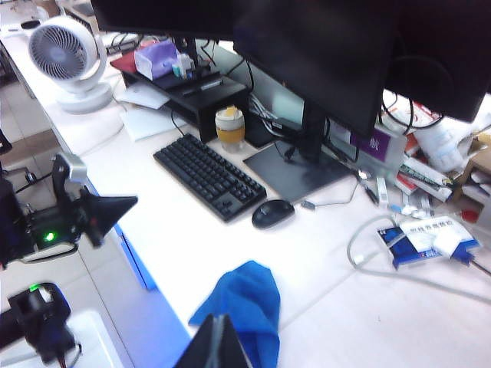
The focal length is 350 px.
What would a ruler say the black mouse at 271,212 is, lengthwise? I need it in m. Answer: 0.104 meters
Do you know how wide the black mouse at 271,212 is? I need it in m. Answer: 0.059 meters
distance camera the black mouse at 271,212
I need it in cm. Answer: 82.4 centimeters
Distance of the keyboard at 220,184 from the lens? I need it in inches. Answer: 35.6 inches
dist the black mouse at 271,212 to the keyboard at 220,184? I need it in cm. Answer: 16.6 centimeters
